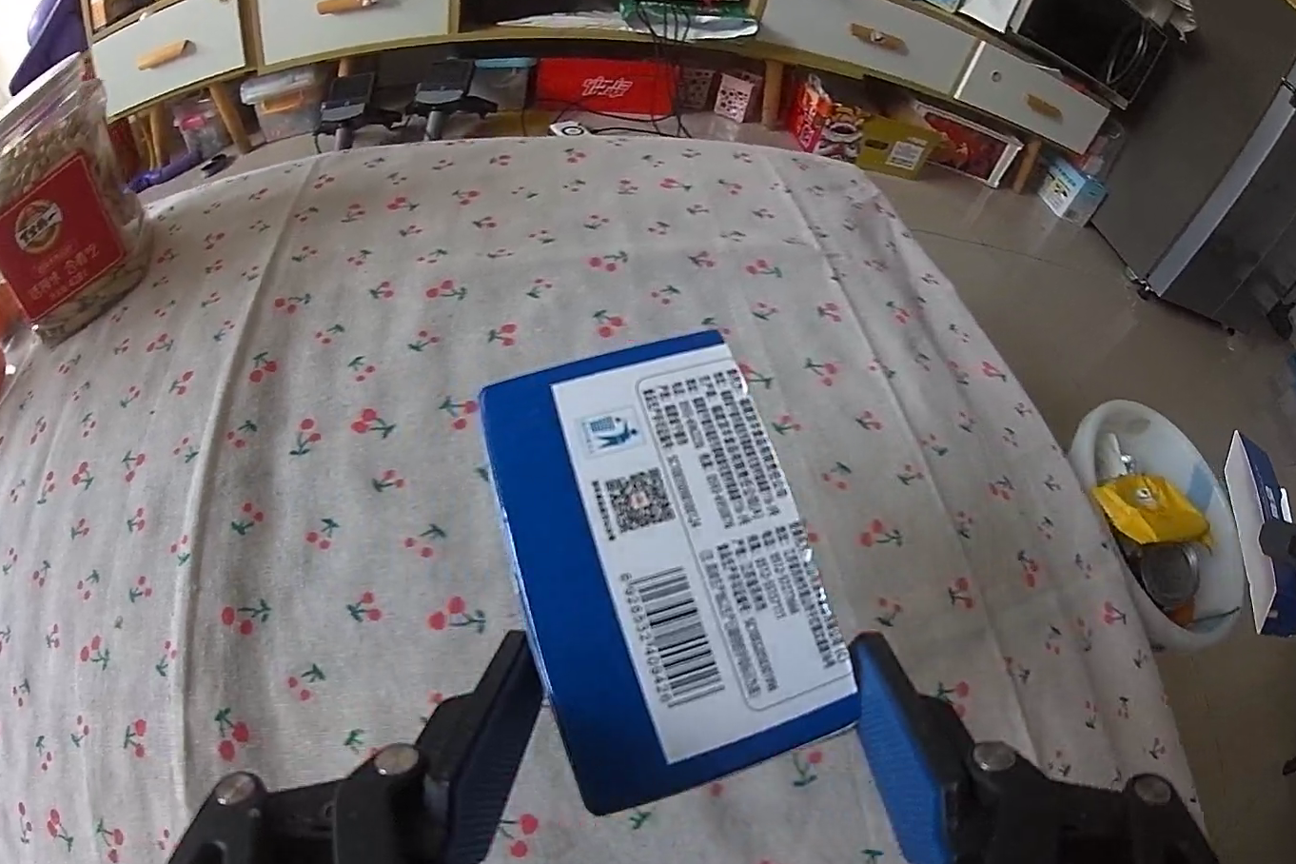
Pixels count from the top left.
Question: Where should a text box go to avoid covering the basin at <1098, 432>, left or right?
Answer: Left

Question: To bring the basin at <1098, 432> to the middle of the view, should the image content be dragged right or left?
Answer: Left

